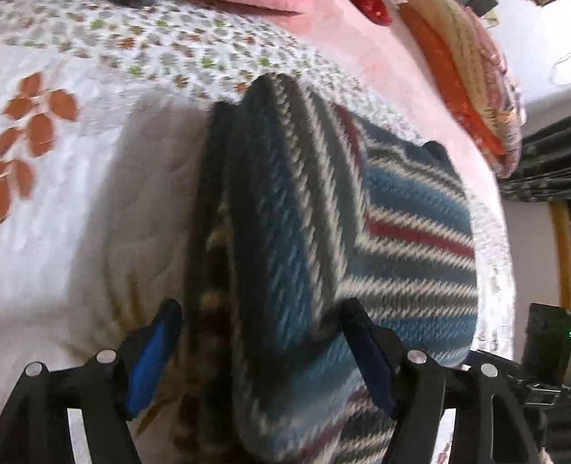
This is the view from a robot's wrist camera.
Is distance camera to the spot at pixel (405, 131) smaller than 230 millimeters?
Nope
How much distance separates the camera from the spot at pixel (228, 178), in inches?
5.0 inches
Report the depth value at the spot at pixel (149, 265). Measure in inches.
5.4 inches
